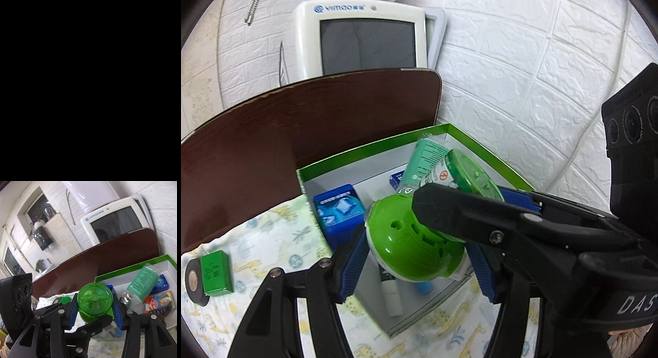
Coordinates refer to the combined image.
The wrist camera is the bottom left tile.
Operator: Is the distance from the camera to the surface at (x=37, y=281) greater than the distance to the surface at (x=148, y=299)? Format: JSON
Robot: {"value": true}
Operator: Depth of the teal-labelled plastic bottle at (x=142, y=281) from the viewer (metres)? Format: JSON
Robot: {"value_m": 0.17}
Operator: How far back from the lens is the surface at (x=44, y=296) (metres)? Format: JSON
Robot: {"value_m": 0.51}
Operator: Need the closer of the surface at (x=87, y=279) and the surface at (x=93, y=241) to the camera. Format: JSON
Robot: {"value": "surface at (x=93, y=241)"}
